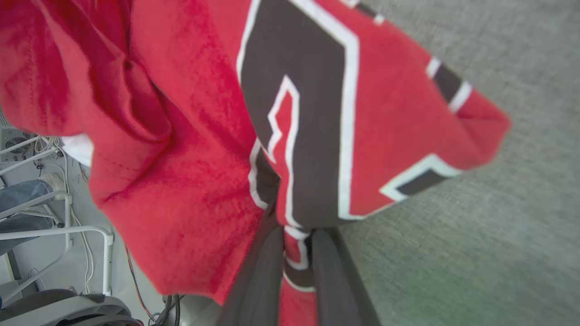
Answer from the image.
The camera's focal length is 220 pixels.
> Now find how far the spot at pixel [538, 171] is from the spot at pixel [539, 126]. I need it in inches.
They're about 0.5 in apart.
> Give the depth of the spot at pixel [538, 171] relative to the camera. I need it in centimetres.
I'd say 5.8 cm.
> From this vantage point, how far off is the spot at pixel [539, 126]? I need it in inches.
Close to 2.2 in.
